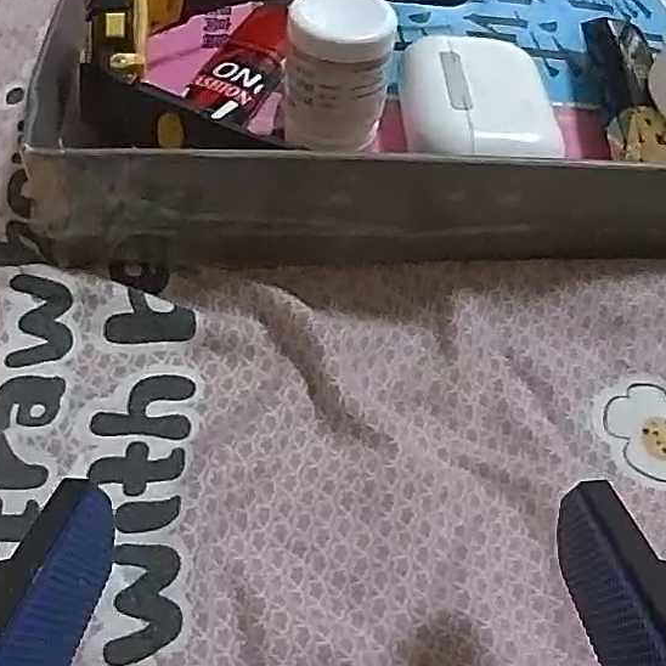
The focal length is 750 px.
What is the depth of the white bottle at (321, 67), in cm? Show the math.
Actual size ≈ 2.5 cm
Edges: (285, 65), (385, 73)
Apparent size = √((385 − 285)² + (73 − 65)²) = 100 px
Distance = focal length × actual size / apparent size = 750 × 2.5 / 100 = 18.8 cm
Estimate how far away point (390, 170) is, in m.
0.171
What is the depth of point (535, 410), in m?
0.182
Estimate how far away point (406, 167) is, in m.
0.170
